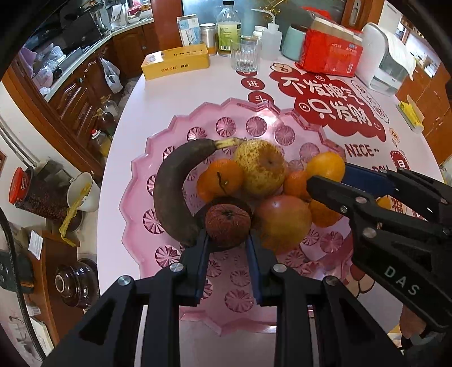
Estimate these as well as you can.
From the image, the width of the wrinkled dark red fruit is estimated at 3.0 cm.
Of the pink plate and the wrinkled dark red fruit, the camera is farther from the pink plate.
